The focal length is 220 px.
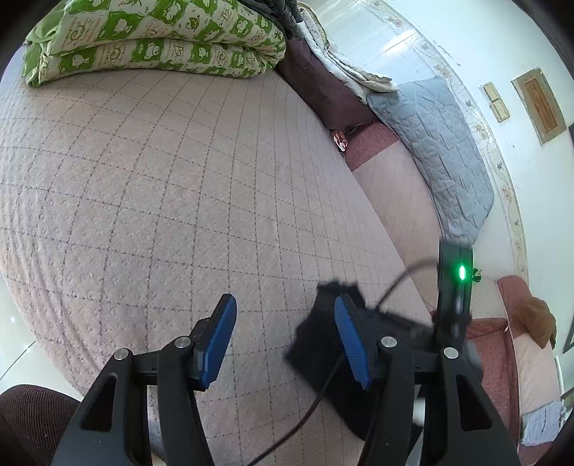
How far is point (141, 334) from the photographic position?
0.365 ft

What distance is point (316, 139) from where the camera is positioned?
49.4cm

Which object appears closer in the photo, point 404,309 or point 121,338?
point 121,338

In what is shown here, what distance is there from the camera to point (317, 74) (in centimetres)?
46.0

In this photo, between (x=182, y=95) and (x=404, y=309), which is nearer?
(x=182, y=95)

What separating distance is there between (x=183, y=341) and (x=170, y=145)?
19.0 centimetres

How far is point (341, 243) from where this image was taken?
36.1 cm

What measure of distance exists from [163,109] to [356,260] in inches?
14.67

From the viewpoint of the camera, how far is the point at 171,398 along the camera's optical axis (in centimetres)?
4.5

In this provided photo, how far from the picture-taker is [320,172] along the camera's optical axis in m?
0.421

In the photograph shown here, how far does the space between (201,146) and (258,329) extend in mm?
197

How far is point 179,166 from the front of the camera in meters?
0.184

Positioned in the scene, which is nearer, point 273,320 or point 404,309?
point 273,320

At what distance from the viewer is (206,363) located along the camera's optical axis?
0.064 metres

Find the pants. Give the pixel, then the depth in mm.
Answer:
(316, 344), 219 mm

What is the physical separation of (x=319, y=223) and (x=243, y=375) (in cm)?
24.1

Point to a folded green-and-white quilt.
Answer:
[154, 39]

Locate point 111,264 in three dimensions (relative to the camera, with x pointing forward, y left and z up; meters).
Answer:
(0.113, 0.116, -0.016)

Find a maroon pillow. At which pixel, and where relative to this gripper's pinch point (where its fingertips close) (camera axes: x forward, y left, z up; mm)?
[323,90], offset (348, -100, 434)

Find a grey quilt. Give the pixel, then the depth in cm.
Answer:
(441, 143), 50.0 cm

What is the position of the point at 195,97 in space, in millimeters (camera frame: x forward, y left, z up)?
(239, 124, 198)
